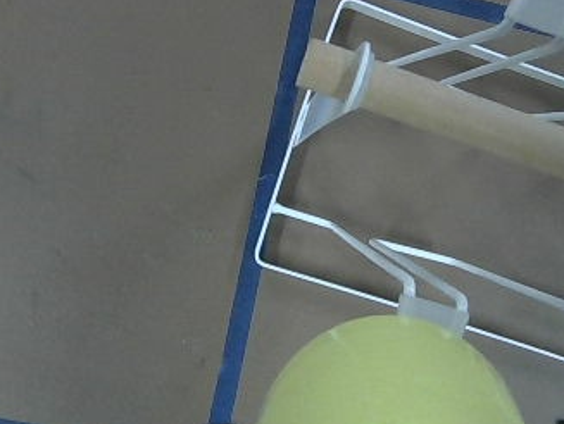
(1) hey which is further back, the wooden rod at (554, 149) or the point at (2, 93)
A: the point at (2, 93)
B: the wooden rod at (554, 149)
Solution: A
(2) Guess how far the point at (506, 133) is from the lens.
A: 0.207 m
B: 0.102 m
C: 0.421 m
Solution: A
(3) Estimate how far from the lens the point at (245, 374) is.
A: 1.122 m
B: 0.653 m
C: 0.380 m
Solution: C
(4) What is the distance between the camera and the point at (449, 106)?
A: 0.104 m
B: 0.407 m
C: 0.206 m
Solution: C
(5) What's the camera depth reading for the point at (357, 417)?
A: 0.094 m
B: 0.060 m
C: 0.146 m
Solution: C
